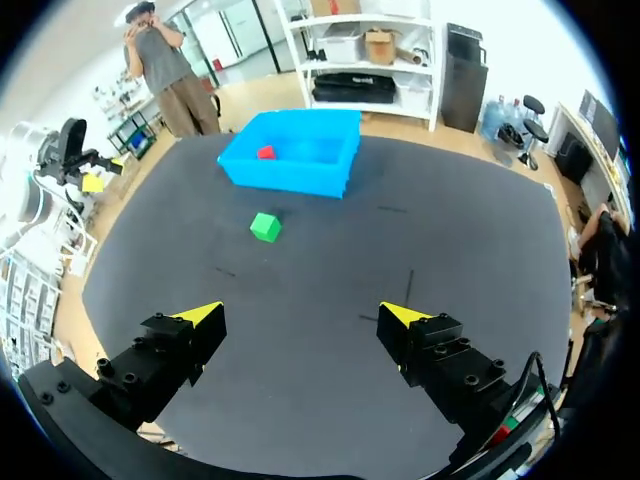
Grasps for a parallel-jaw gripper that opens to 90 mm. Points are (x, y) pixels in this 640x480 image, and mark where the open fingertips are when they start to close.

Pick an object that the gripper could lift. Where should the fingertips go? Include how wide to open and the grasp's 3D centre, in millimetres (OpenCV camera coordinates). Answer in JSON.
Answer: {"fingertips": [[252, 249], [282, 211]], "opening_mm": 75, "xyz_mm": [-61, -5, 317]}

